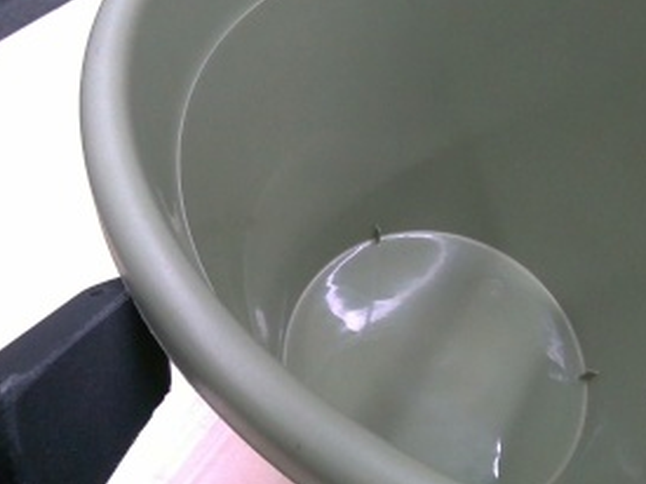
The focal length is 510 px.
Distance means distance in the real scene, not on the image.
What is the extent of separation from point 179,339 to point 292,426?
2.0cm

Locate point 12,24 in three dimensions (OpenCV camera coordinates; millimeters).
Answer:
(-891, -628, 1567)

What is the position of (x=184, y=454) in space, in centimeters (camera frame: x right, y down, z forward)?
(-6.6, 10.2, 24.9)

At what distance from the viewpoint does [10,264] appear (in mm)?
310

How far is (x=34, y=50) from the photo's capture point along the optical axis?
418 millimetres

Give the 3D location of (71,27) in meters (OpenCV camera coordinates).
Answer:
(-0.203, -0.175, 0.437)

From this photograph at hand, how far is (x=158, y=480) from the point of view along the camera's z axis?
24.3 centimetres

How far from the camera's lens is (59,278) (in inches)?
11.99

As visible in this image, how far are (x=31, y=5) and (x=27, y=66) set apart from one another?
1.489 m

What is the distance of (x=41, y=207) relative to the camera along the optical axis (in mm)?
333

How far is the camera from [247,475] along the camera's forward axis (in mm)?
243

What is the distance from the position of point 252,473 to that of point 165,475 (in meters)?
0.040

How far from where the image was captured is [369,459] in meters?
0.061

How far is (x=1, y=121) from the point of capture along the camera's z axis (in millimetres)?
376

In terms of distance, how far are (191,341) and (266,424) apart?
0.016 m

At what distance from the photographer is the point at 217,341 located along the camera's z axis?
0.232 ft

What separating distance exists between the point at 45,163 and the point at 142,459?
0.211 m
